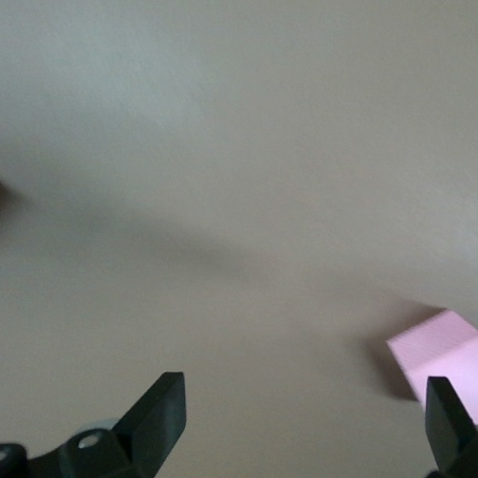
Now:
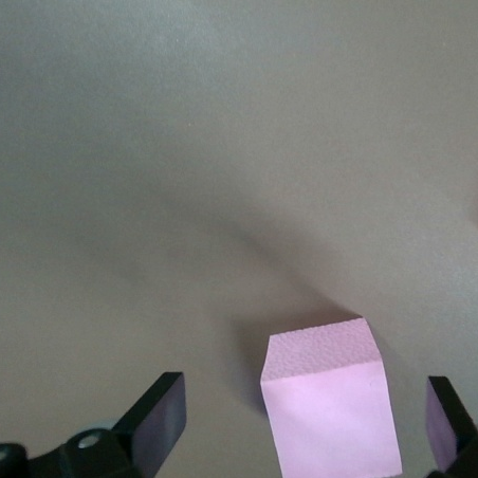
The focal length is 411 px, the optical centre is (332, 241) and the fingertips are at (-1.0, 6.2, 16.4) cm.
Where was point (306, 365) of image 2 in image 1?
[429, 353]
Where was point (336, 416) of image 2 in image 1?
[464, 382]
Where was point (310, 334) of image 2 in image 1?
[417, 332]
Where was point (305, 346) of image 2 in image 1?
[419, 341]
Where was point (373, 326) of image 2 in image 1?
[460, 313]
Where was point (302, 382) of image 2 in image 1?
[433, 364]
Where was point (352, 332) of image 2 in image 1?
[448, 321]
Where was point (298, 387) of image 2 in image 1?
[432, 369]
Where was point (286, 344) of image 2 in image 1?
[403, 343]
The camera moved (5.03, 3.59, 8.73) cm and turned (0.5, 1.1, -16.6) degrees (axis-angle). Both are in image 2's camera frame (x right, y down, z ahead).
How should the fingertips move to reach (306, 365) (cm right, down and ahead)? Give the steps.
In image 1: (429, 353)
Lens distortion: small
With the camera's turn undone = (429, 353) rotated by (-0.5, -1.1, 16.6) degrees = (385, 378)
Disparity in x = 385 − 306 = 79 px
Pixels from centre = 385 − 332 = 53 px
Depth = (focal length × move right − pixels from centre × move ahead) ÷ disparity = (411 × 5.03 − 53 × 8.73) ÷ 79 = (2067.33 − 462.69) ÷ 79 = 1604.64 ÷ 79 = 20.3 cm
Right of the camera = (x − centre x) × depth ÷ focal length = (306 − 332) × 20.3 ÷ 411 = -1.3 cm
Down from the camera = (y − centre y) × depth ÷ focal length = (365 − 241) × 20.3 ÷ 411 = 6.1 cm
Offset = (right, down, depth) − fingertips = (-1.3, 6.1, 20.3) − (-1.0, 6.2, 16.4) = (-0.3, -0.1, 3.9) cm
Between the fingers? no
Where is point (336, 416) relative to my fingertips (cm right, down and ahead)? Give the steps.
In image 1: (464, 382)
Lens distortion: small
With the camera's turn undone = (464, 382) rotated by (-0.5, -1.1, 16.6) degrees = (410, 416)
Disparity in x = 410 − 336 = 74 px
Pixels from centre = 410 − 332 = 78 px
Depth = (focal length × move right − pixels from centre × move ahead) ÷ disparity = (411 × 5.03 − 78 × 8.73) ÷ 74 = (2067.33 − 680.94) ÷ 74 = 1386.39 ÷ 74 = 18.7 cm
Right of the camera = (x − centre x) × depth ÷ focal length = (336 − 332) × 18.7 ÷ 411 = 0.2 cm
Down from the camera = (y − centre y) × depth ÷ focal length = (416 − 241) × 18.7 ÷ 411 = 8.0 cm
Offset = (right, down, depth) − fingertips = (0.2, 8.0, 18.7) − (-1.0, 6.2, 16.4) = (1.2, 1.8, 2.3) cm
Between the fingers? no
